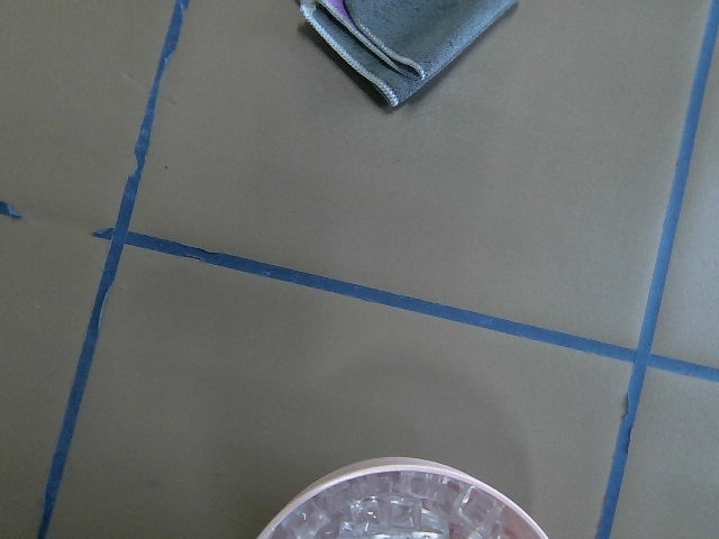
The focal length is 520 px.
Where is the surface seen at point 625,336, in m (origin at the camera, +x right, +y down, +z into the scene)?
(0.201, 0.052, 0.394)

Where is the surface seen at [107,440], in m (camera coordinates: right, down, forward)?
(-0.186, 0.127, 0.381)

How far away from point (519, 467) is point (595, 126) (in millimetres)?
267

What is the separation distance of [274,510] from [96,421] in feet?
0.481

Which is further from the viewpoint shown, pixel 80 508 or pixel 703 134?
pixel 703 134

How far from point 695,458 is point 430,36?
37.5 centimetres

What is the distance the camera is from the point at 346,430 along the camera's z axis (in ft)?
1.265

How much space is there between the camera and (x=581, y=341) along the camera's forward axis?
1.290ft

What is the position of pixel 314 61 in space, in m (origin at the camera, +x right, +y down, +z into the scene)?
(-0.036, -0.158, 0.397)

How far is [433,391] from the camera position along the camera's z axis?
0.389 metres

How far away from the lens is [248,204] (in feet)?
1.284

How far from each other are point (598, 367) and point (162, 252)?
339 mm

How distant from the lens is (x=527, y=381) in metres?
0.391

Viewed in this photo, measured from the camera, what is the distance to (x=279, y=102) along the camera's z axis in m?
0.395

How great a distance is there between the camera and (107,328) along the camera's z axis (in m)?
0.385

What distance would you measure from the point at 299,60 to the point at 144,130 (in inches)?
5.08

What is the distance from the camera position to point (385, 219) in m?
0.394

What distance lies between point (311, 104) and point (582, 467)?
0.342m

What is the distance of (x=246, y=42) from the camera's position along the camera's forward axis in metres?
0.396
